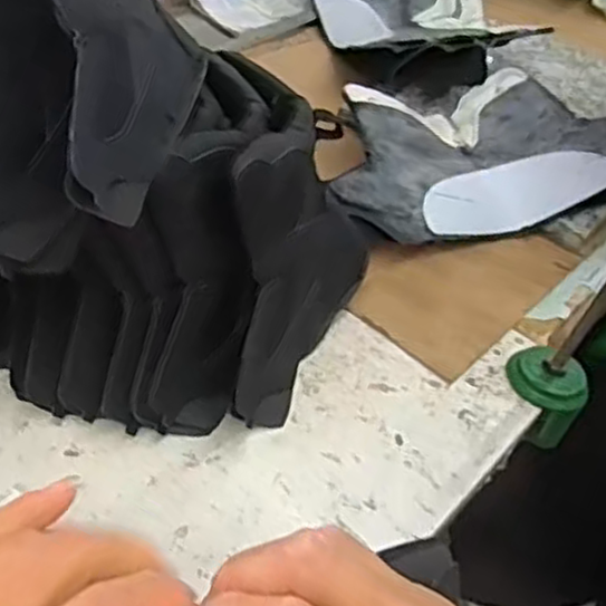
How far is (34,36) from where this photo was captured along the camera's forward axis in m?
0.47

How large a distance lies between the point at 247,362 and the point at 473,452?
0.621 ft

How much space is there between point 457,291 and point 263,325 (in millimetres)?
224

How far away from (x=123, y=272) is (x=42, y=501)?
334 millimetres

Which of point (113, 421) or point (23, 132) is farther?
point (113, 421)

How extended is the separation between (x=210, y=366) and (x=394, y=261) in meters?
0.23

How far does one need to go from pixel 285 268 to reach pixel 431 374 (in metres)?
0.16

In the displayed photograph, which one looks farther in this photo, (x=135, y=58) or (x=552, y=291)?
(x=552, y=291)

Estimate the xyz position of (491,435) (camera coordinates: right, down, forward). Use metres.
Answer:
(0.137, 0.099, 0.655)

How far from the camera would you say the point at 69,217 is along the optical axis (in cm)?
51.8

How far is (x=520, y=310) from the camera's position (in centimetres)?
75.0

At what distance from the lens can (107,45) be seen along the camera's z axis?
0.47m

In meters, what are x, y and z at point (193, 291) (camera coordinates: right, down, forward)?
(-0.081, -0.009, 0.570)

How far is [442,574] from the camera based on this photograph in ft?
1.00

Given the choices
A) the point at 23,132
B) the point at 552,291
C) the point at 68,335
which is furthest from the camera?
the point at 552,291

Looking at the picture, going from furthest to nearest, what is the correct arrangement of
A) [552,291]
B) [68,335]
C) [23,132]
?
[552,291] > [68,335] > [23,132]

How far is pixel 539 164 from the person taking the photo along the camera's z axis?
0.86m

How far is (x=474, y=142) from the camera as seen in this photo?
88.3 cm

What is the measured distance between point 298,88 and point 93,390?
1.720 ft

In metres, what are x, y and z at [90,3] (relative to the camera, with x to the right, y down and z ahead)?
(-0.130, -0.185, 0.455)

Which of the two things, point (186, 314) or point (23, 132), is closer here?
point (23, 132)

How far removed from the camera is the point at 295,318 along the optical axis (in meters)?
0.64

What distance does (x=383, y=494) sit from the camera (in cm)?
59.4
